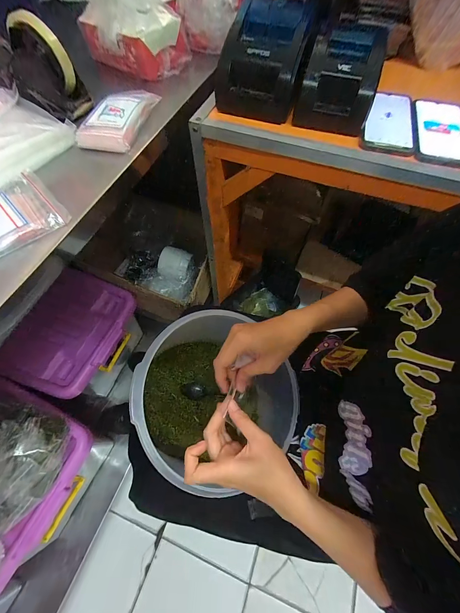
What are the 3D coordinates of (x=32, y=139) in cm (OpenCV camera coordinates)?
(-27.1, -22.8, 34.8)

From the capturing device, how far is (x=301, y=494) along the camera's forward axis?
27.1 centimetres

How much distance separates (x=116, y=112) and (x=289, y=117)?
274 mm

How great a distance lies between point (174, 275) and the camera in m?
0.942

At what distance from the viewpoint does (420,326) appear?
0.878ft

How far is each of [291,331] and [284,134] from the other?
0.324 meters

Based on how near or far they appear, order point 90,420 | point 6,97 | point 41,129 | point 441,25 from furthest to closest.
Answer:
point 90,420 → point 441,25 → point 6,97 → point 41,129

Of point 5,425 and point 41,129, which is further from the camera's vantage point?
point 5,425

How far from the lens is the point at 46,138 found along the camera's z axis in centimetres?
35.3

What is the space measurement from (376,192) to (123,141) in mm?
402

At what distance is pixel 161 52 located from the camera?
0.505 metres

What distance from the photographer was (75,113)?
42.7cm

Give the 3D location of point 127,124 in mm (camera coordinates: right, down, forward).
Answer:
(-152, -272, 379)

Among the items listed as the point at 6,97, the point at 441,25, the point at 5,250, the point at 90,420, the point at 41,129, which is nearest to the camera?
the point at 5,250

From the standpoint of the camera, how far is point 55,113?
42.7 centimetres

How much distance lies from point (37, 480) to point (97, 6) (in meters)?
0.922

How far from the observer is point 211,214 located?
602 mm

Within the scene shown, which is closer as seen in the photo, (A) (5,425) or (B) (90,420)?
(A) (5,425)

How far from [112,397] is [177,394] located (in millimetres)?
567

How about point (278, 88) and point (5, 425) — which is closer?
point (278, 88)

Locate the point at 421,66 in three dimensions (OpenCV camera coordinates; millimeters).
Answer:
(379, -474, 502)

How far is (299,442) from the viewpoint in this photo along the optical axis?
17.13 inches

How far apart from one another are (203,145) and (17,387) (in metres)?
0.744
